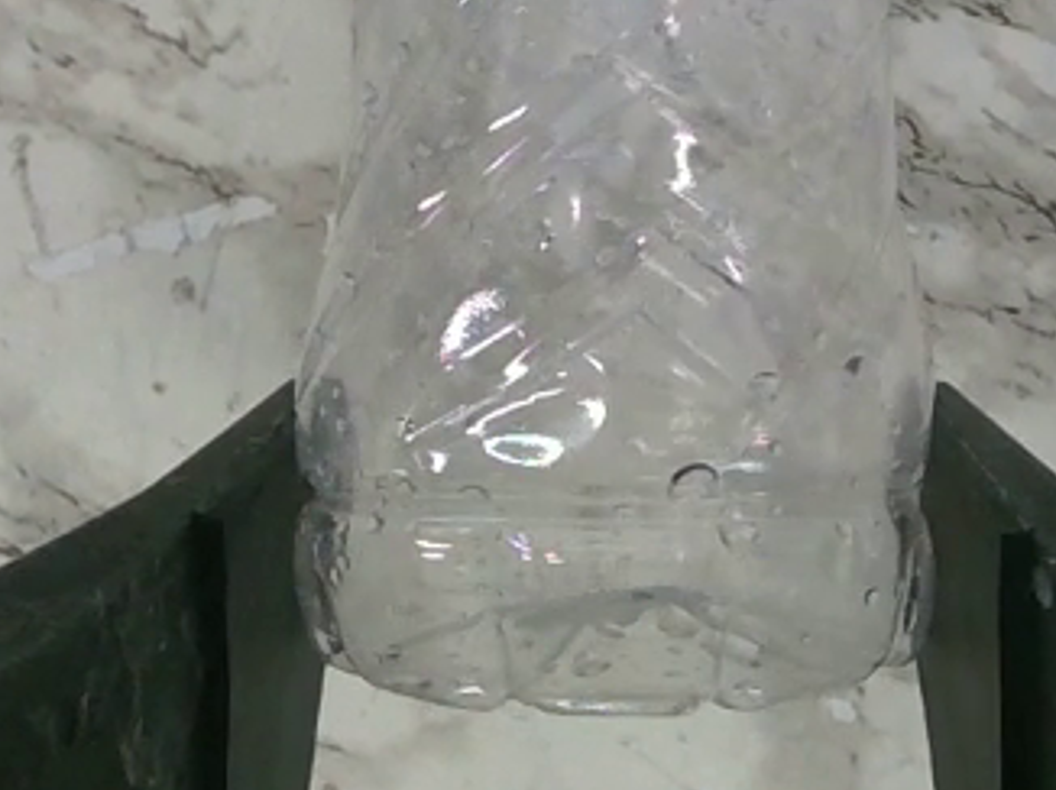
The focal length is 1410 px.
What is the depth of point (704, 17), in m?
0.113
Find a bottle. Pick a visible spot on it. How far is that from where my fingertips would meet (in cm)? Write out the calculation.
Where the fingertips would meet: pixel (619, 406), depth: about 14.9 cm
Bottle: pixel (610, 361), depth: about 10.6 cm
Ahead = object depth - fingertip depth = 10.6 - 14.9 = -4.3 cm
Right of the fingertips: about 0.1 cm
Down from the fingertips: about -0.9 cm
Straight-line distance = sqrt(ahead^2 + right^2 + down^2) = sqrt((-4.3)^2 + 0.1^2 + (-0.9)^2) = 4.4 cm
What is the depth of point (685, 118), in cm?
11.1
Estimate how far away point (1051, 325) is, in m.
0.246
